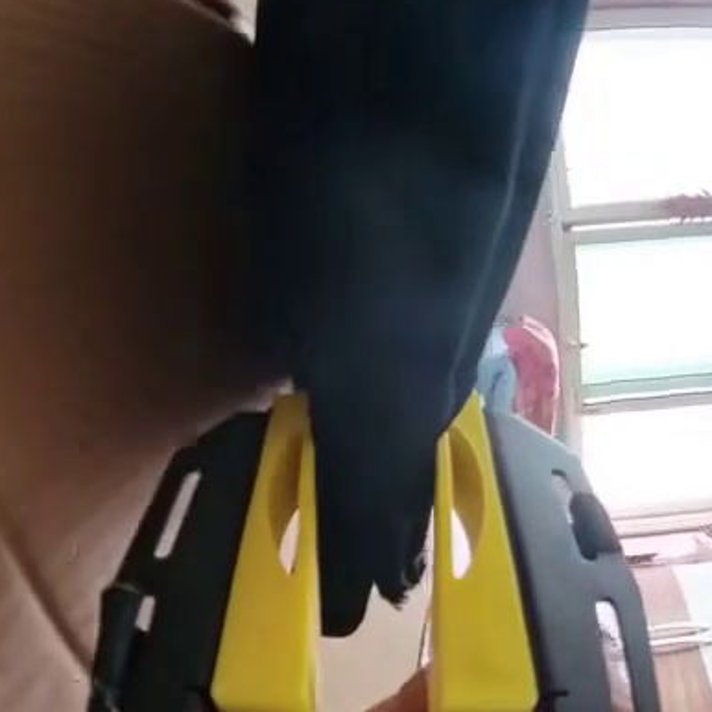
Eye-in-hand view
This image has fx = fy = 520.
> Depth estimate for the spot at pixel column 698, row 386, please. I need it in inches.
Maybe 89.4 in.
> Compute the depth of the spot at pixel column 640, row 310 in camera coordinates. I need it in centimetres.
Estimated at 227.4 cm.
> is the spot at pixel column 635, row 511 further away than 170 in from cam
No
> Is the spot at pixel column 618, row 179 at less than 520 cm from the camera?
Yes
